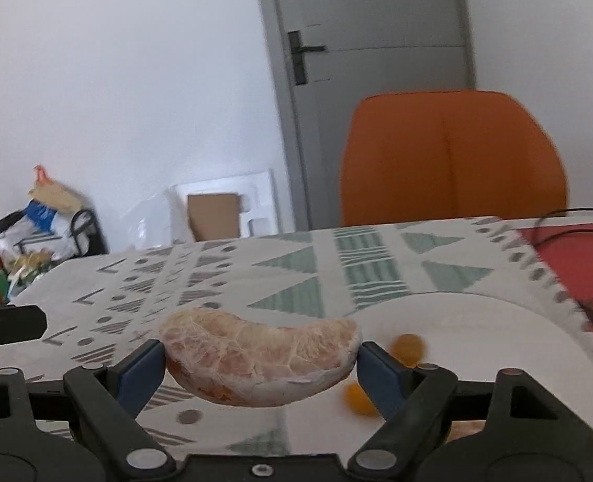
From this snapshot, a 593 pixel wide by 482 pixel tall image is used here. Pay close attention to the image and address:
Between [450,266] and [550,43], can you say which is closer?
[450,266]

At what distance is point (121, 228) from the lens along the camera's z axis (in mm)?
1825

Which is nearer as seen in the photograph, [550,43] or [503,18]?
[550,43]

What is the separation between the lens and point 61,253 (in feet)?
5.428

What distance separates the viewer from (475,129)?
2.314ft

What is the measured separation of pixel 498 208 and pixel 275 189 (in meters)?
1.146

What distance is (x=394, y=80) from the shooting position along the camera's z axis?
1.509 m

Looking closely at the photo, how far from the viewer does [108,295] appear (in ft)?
1.414

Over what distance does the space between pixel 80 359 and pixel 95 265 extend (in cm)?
23.9

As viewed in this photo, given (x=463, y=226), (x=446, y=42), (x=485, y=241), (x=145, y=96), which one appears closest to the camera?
(x=485, y=241)

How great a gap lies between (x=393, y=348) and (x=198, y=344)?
17.5 cm

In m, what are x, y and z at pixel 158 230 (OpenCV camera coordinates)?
(-0.586, -0.048, 1.594)

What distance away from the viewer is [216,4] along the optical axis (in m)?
1.407

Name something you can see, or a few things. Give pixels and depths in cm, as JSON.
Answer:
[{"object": "peeled pomelo segment", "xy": [259, 360], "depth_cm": 12.4}, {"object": "white plate", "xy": [487, 326], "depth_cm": 26.2}, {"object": "tabletop", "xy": [367, 263], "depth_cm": 41.8}]

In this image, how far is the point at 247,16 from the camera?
1.425 metres

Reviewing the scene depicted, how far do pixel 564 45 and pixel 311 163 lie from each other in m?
1.129

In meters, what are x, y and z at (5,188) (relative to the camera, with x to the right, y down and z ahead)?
(-1.632, -0.316, 1.752)

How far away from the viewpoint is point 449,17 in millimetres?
1380
